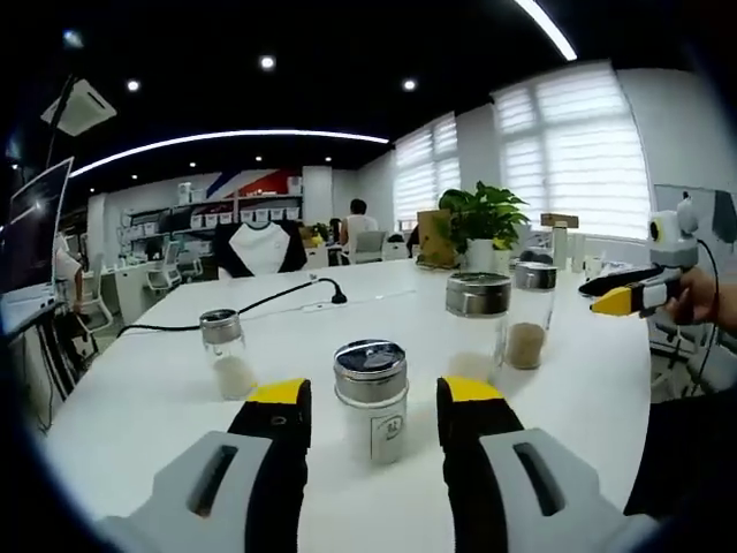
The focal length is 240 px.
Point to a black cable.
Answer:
(259,303)

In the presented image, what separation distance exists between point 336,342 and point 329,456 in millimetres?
212

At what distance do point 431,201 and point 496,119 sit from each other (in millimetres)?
1650

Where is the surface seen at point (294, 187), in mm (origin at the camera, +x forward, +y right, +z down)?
(4707, -1749, -1828)

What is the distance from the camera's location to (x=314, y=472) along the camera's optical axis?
0.12m

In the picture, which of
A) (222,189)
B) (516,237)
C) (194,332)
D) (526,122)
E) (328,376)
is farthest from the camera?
(222,189)

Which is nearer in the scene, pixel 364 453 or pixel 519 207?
pixel 364 453

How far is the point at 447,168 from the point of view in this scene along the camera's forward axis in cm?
312.8

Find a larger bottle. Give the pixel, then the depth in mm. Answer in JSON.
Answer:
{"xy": [476, 326], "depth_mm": 163}

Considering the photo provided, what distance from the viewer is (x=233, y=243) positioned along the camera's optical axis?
981 mm

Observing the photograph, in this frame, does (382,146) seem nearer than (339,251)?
No

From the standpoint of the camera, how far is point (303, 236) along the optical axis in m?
2.78

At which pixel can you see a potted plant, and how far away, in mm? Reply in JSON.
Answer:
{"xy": [481, 225], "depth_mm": 848}

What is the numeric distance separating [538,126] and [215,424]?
2.95 meters

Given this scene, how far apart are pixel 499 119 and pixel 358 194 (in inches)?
155.20

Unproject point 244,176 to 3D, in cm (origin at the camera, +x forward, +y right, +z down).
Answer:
(434.3, -283.0, -206.9)

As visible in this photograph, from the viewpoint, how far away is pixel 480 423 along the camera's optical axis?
2.71 inches

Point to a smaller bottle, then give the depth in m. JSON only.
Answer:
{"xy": [227, 354], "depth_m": 0.190}

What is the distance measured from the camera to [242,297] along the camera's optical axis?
0.61 meters

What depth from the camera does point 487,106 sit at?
7.232ft

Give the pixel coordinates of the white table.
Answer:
[138,404]

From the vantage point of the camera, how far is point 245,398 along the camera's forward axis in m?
0.20
